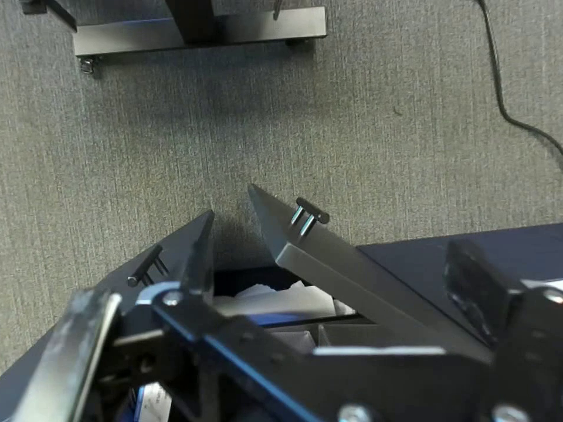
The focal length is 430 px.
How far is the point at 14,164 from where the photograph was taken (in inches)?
43.17

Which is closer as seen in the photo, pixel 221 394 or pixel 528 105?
pixel 221 394

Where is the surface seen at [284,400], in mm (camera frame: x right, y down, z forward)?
(0, 34, 76)

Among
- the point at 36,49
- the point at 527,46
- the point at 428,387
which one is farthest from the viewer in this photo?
the point at 527,46

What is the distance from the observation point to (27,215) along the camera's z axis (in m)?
1.12

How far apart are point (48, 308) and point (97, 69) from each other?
662 mm

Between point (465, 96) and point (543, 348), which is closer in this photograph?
point (543, 348)

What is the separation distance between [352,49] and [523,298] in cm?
111.6

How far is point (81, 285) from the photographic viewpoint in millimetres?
1152

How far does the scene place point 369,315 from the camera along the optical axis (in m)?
0.36

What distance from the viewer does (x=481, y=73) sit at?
1182mm

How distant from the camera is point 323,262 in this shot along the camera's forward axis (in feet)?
1.14

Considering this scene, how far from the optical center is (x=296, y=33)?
1.04 metres

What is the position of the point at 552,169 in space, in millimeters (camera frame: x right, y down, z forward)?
(743, -114, 1236)

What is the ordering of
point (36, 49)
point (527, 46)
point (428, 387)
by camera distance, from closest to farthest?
point (428, 387), point (36, 49), point (527, 46)

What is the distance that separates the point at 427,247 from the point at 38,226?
39.88 inches

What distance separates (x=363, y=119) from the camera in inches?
46.03

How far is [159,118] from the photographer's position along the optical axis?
1.12 metres

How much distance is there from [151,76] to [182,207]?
35.1cm

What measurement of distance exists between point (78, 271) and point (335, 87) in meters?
0.86

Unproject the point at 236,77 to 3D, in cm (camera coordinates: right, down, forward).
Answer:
(-12.0, -35.0, 112.3)

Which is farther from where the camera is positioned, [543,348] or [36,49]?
[36,49]

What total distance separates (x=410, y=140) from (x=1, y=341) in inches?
49.43
